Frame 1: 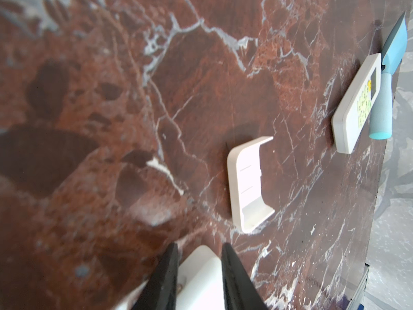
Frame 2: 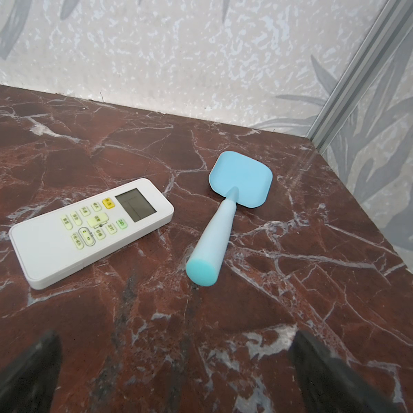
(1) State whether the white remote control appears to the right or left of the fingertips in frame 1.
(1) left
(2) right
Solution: 2
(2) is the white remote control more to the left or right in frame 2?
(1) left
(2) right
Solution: 1
